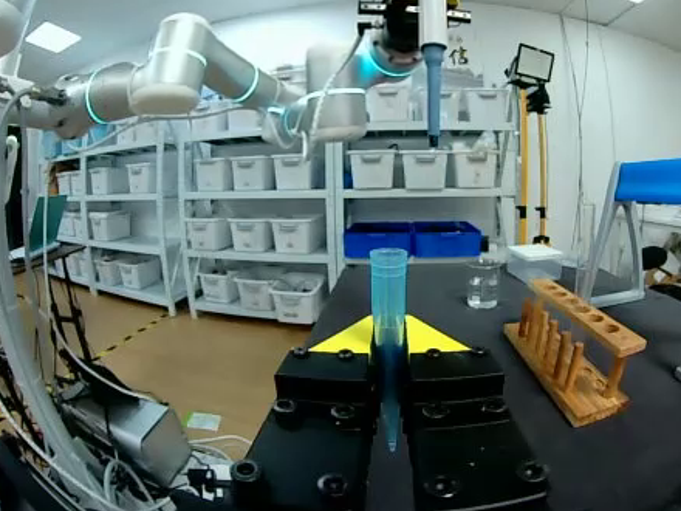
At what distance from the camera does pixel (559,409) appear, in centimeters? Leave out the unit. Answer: 25.5
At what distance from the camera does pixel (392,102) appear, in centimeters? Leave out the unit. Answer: 183.0
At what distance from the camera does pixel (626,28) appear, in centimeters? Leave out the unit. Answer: 167.7
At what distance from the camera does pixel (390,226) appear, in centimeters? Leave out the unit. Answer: 243.3
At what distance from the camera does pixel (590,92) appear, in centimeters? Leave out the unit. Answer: 199.1
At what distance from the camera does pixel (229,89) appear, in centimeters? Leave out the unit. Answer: 61.9
